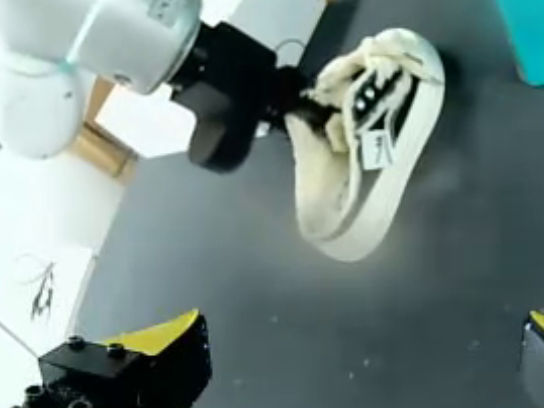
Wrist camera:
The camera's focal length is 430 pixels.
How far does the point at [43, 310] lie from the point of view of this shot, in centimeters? around 135.8 centimeters
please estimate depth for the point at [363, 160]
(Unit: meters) around 0.367 meters
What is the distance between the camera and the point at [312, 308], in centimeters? around 39.7 centimeters
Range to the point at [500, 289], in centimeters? around 28.0 centimeters
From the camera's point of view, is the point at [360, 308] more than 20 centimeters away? yes
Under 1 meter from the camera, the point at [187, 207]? yes
